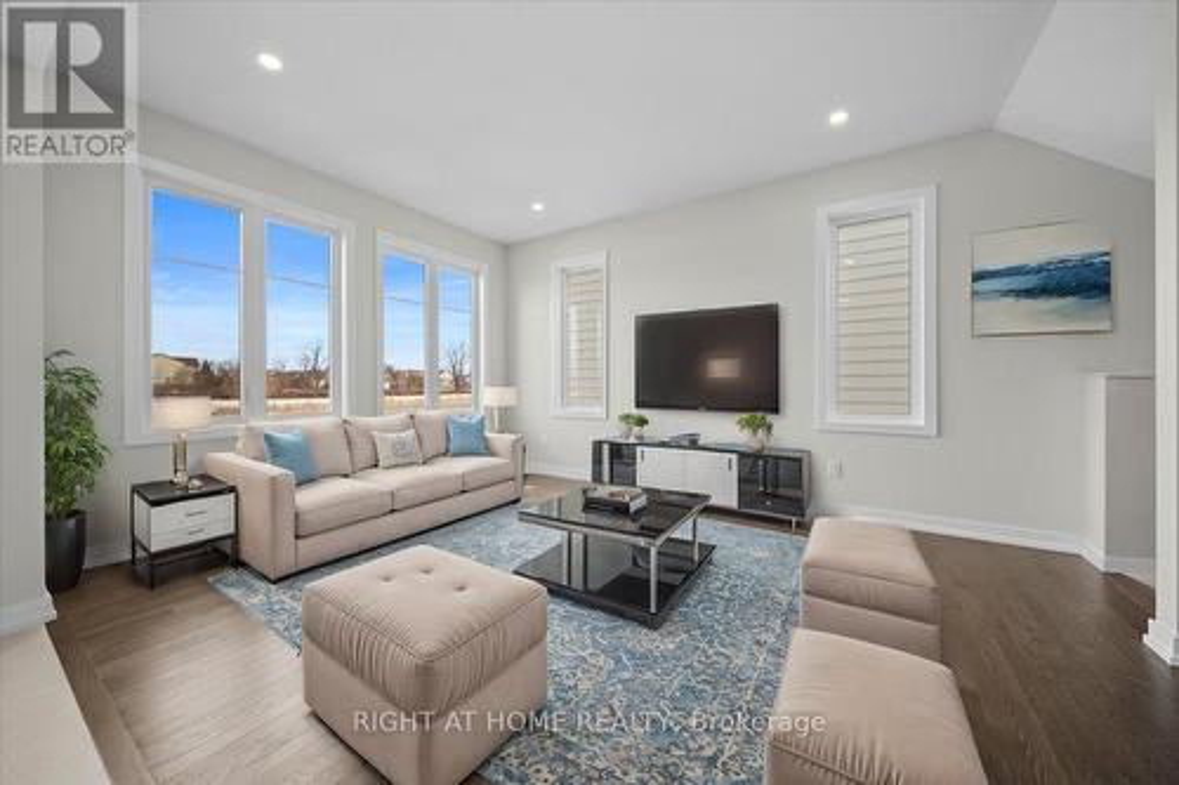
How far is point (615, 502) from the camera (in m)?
2.668
